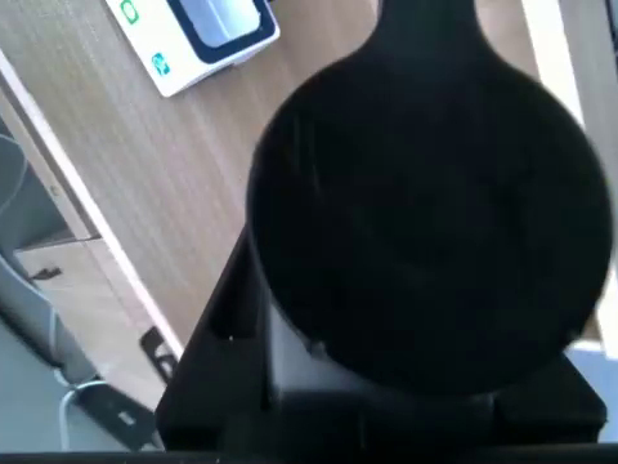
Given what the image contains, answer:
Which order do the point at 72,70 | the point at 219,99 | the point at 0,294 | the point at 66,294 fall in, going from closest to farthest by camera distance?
1. the point at 72,70
2. the point at 219,99
3. the point at 66,294
4. the point at 0,294

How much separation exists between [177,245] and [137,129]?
0.358 feet

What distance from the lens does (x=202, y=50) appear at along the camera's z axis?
0.34 metres

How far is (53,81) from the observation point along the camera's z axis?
1.067 ft

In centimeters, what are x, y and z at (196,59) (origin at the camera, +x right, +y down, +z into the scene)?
(-9.0, -13.8, 33.7)

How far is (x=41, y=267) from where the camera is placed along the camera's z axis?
2.044ft

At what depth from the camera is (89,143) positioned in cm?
34.2

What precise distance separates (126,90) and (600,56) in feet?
1.45

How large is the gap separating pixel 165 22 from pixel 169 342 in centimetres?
27.6

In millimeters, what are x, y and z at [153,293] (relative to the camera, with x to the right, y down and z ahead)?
(-138, 55, 376)

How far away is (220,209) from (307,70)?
8.53 inches

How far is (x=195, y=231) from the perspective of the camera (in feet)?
1.33

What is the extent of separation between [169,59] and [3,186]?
0.79 meters

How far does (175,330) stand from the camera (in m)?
0.39

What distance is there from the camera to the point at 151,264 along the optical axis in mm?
375

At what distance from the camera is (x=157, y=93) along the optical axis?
38.2cm

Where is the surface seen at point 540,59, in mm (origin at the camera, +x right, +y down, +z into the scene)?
(196, -146, 352)

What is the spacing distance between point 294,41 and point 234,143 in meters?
0.16

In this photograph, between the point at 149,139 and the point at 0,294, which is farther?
the point at 0,294

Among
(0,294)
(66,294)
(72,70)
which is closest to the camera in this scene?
(72,70)

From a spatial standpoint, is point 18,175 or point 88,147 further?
point 18,175

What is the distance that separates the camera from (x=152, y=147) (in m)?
0.38
